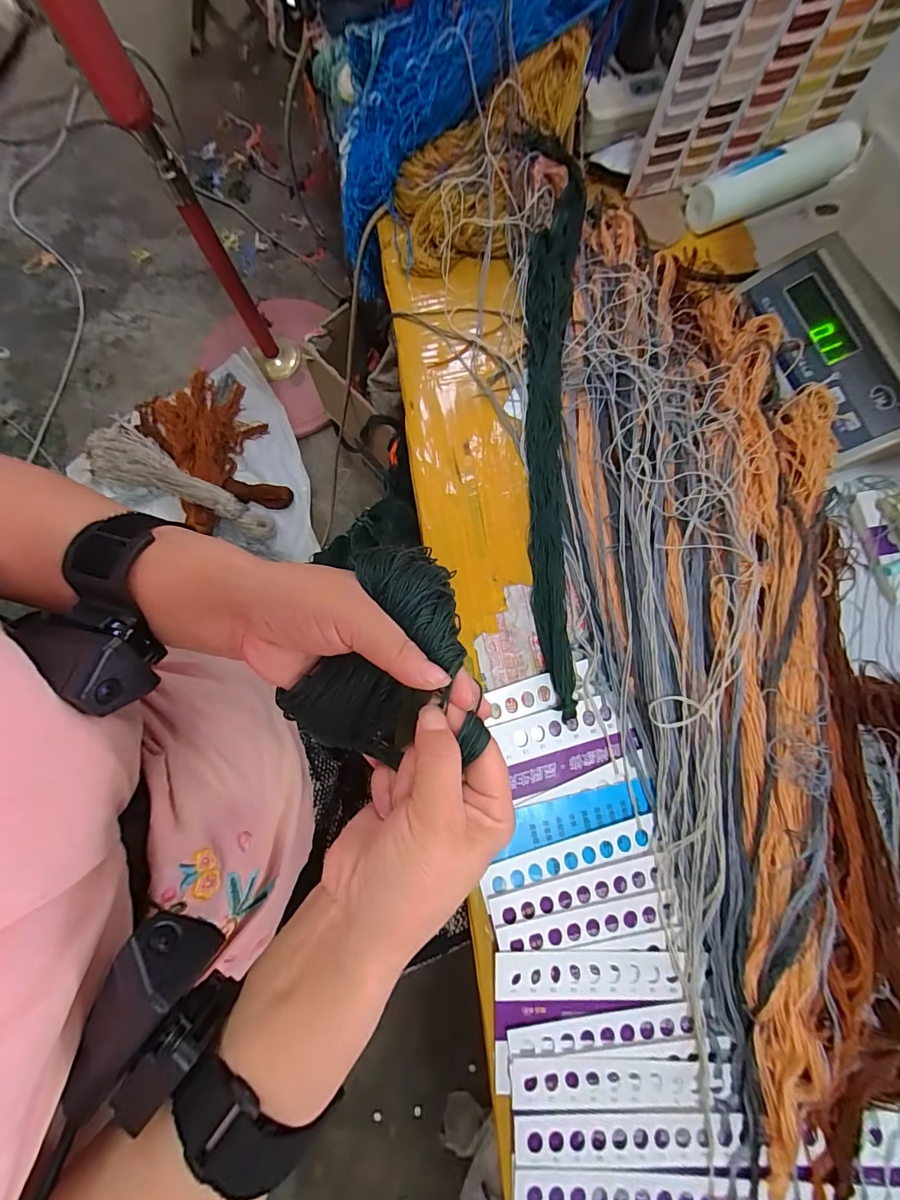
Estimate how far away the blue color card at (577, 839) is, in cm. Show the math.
Opposite edges: (485, 874), (651, 824)
Real size ~ 12.3 cm
Apparent size = sqrt((651 - 485)**2 + (874 - 824)**2) = 173 px
Focal length ~ 440 px
Depth = focal length * real size / apparent size = 440 * 12.3 / 173 = 31.3 cm
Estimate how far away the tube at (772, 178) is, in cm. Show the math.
Opposite edges: (684, 216), (861, 141)
Real size ~ 18.1 cm
Apparent size = sqrt((861 - 684)**2 + (216 - 141)**2) = 192 px
Depth = focal length * real size / apparent size = 440 * 18.1 / 192 = 41.5 cm
